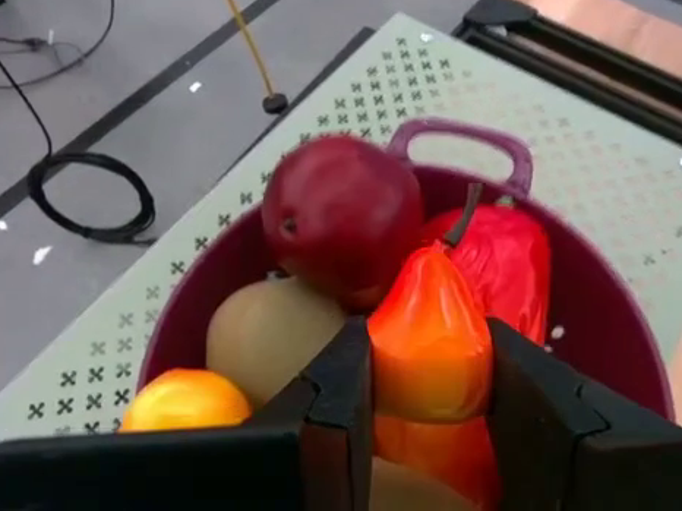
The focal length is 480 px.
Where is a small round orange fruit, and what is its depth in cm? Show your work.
Pixel: (190, 400)
Opposite edges: (132, 401), (243, 396)
Size in pixels = √((243 - 132)² + (401 - 396)²) = 111 px
True size ≈ 2.6 cm
Depth = focal length × true size / size in pixels = 480 × 2.6 / 111 = 11.2 cm
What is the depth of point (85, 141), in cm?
145.8
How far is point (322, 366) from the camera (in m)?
0.08
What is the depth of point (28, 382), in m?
0.19
